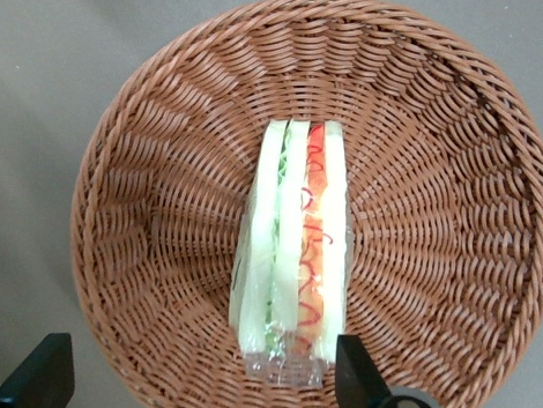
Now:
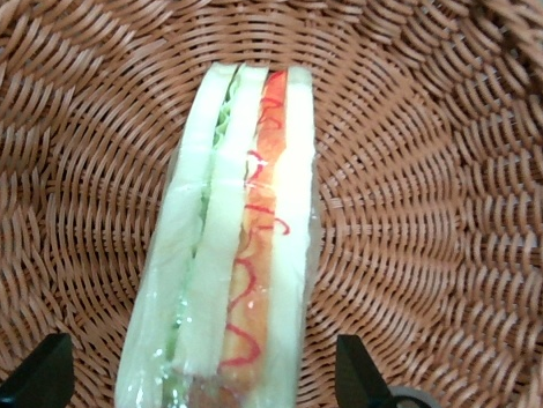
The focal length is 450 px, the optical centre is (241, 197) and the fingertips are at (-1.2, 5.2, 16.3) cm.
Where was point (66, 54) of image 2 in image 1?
[167, 119]
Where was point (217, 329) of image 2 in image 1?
[294, 304]
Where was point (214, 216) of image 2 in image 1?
[284, 235]
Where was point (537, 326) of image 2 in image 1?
[513, 300]
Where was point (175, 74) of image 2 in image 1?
[241, 127]
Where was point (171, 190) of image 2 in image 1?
[254, 217]
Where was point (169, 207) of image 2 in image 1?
[255, 229]
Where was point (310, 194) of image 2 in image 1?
[345, 216]
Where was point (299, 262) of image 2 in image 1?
[341, 262]
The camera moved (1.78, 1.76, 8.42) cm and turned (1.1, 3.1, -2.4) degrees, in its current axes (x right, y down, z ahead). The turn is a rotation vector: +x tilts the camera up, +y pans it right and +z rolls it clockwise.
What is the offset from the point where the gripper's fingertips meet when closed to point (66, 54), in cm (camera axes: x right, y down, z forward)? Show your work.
Same point in image 1: (167, 119)
Lens distortion: small
With the camera's turn undone = (167, 119) rotated by (-1.1, -3.1, 2.4) degrees = (145, 124)
Parallax in x = 145 - 66 = 79 px
Pixels from centre = 145 - 241 = -96 px
Depth = (focal length × move right - pixels from centre × move ahead) / parallax = (450 × 1.78 - (-96) × 8.42) / 79 = (801 - (-808.32)) / 79 = 1609.32 / 79 = 20.4 cm
Right of the camera = (x - centre x) × depth / focal length = (66 - 241) × 20.4 / 450 = -7.9 cm
Down from the camera = (y - centre y) × depth / focal length = (54 - 197) × 20.4 / 450 = -6.5 cm
Offset = (right, down, depth) - fingertips = (-7.9, -6.5, 20.4) - (-1.2, 5.2, 16.3) = (-6.7, -11.7, 4.1) cm
Between the fingers? no
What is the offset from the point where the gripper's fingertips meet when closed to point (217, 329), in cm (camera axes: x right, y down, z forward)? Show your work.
Same point in image 1: (294, 304)
Lens distortion: small
With the camera's turn undone = (294, 304) rotated by (-1.1, -3.1, 2.4) degrees = (265, 314)
Parallax in x = 265 - 217 = 48 px
Pixels from centre = 265 - 241 = 24 px
Depth = (focal length × move right - pixels from centre × move ahead) / parallax = (450 × 1.78 - 24 × 8.42) / 48 = (801 - 202.08) / 48 = 598.92 / 48 = 12.5 cm
Right of the camera = (x - centre x) × depth / focal length = (217 - 241) × 12.5 / 450 = -0.7 cm
Down from the camera = (y - centre y) × depth / focal length = (329 - 197) × 12.5 / 450 = 3.7 cm
Offset = (right, down, depth) - fingertips = (-0.7, 3.7, 12.5) - (-1.2, 5.2, 16.3) = (0.5, -1.5, -3.8) cm
Between the fingers? no
